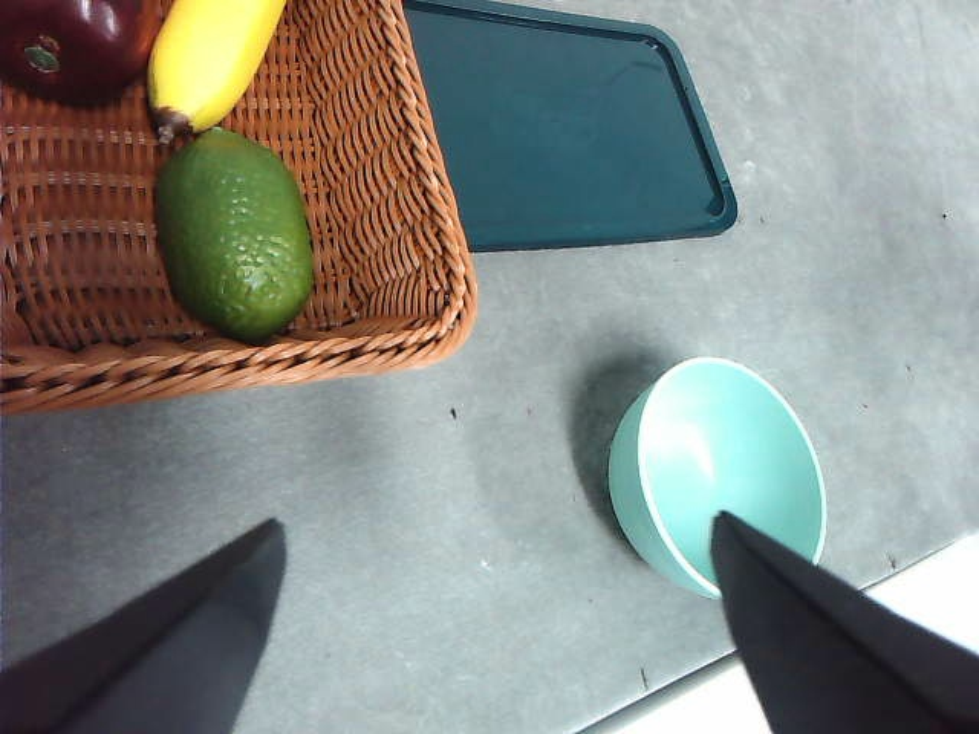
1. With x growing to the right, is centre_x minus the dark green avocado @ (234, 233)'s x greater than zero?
Yes
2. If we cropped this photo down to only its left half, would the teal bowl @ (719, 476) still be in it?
No
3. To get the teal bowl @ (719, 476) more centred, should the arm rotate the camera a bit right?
Yes
